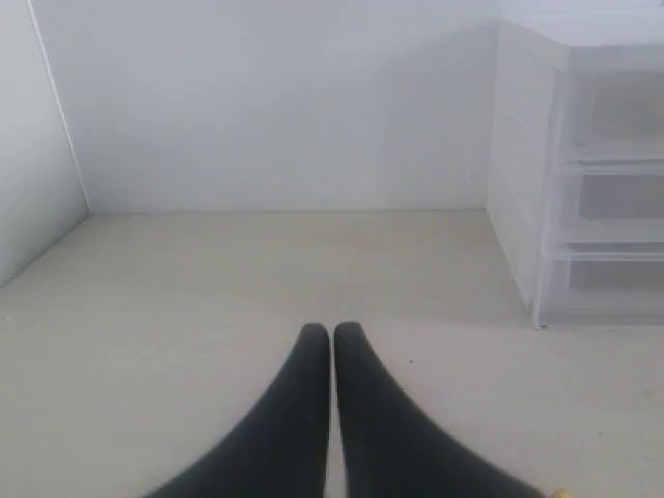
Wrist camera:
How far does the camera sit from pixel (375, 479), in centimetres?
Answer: 6
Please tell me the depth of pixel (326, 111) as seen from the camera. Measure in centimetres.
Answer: 64
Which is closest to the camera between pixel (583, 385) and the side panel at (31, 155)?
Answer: pixel (583, 385)
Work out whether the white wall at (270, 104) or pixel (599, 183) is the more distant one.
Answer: white wall at (270, 104)
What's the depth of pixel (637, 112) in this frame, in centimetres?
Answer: 39
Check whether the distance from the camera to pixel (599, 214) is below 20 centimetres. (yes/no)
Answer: No
